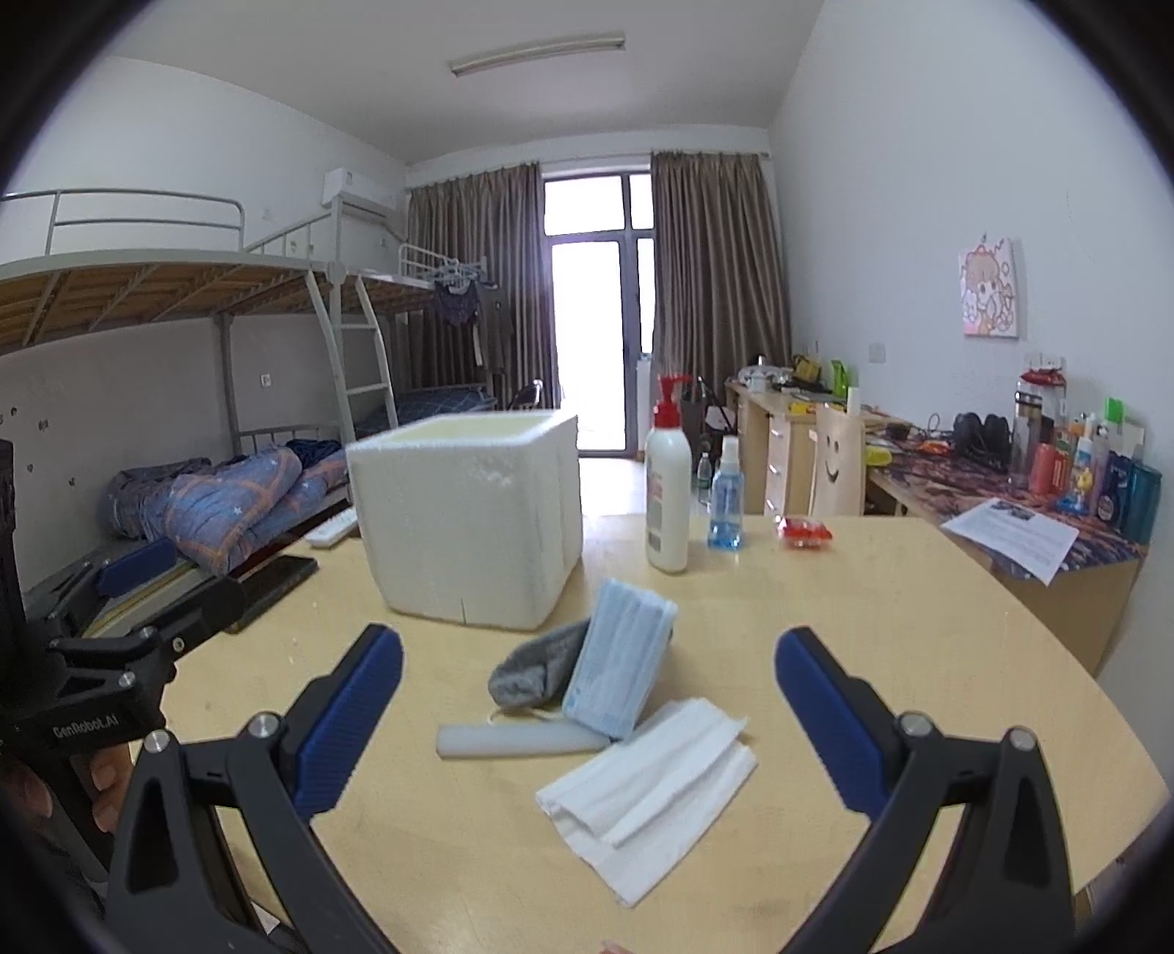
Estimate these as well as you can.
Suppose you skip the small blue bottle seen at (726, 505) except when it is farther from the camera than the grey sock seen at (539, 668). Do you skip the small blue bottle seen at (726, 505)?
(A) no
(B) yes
(A)

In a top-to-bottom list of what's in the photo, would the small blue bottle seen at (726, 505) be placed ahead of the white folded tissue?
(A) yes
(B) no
(A)

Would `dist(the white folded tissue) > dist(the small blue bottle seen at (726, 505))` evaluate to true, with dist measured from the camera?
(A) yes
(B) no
(B)

